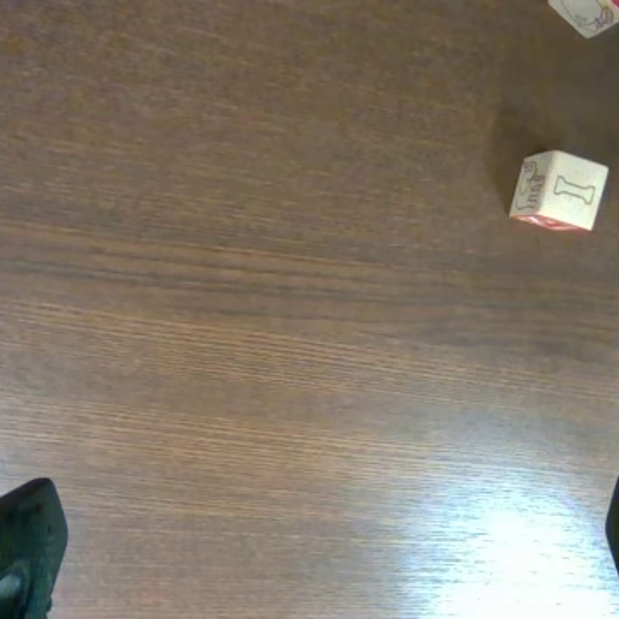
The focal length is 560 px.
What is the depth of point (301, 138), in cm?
26.5
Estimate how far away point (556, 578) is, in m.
0.32
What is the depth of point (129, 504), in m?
0.27
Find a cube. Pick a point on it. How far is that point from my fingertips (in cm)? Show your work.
Where the fingertips would meet: at (334, 508), depth ~ 9.5 cm
Cube: at (563, 179), depth ~ 25.6 cm
Ahead = object depth - fingertip depth = 25.6 - 9.5 = 16.1 cm
Right of the fingertips ~ 10.4 cm
Down from the fingertips ~ -9.4 cm
Straight-line distance = sqrt(ahead**2 + right**2 + down**2) = sqrt(16.1**2 + 10.4**2 + (-9.4)**2) = 21.3 cm
